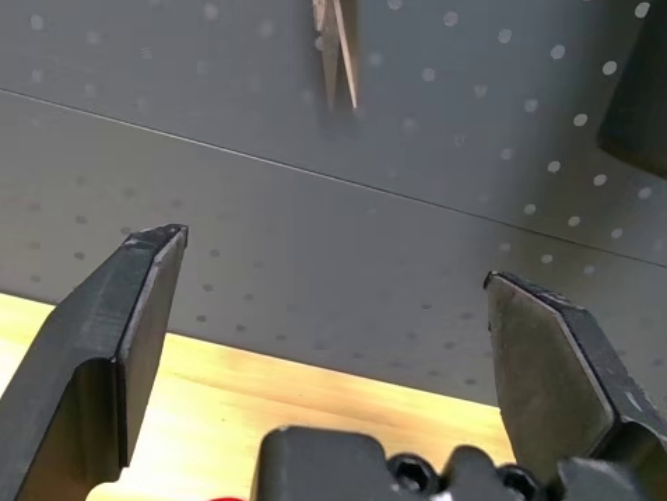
Input: Tell me the distance from the camera to pixel <238, 441>. Answer in mm.
Output: 271 mm
Input: Estimate the camera's range to pixel <477, 389>. Answer in mm.
Output: 348 mm
Input: Which is the more faraway one, pixel <337, 323> or pixel <241, 164>?
Output: pixel <337, 323>
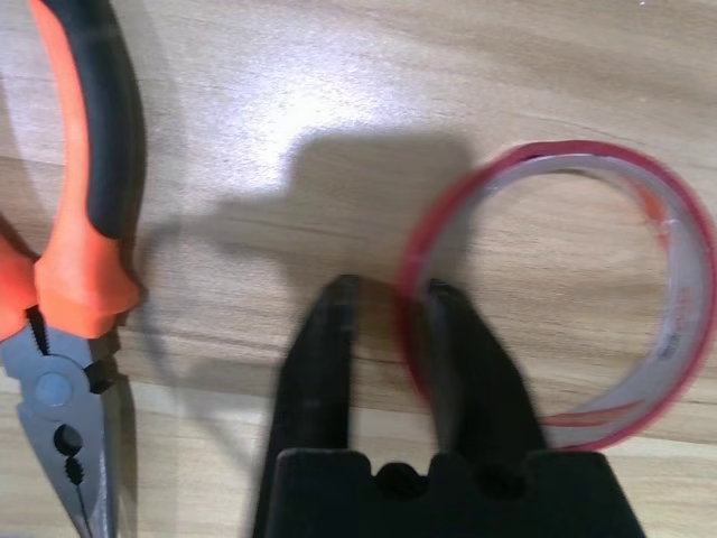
Input: Tell me the distance from the camera to pixel <512, 430>. Answer in mm.
Output: 77 mm
Input: Estimate the camera's range to pixel <668, 92>. Answer in mm.
Output: 124 mm
